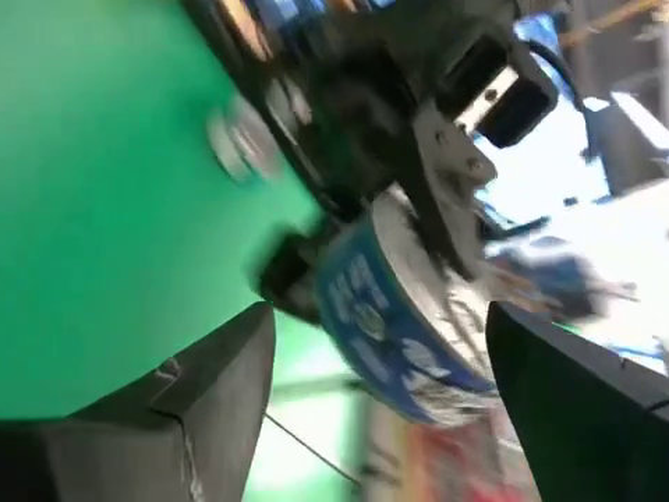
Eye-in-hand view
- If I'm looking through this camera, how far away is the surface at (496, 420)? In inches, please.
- 12.1 in
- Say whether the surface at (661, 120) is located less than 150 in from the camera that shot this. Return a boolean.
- True
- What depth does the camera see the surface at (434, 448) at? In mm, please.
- 318 mm
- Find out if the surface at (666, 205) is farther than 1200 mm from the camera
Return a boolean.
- True
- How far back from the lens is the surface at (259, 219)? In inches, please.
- 20.2 in
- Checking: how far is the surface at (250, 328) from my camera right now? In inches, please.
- 3.5 in
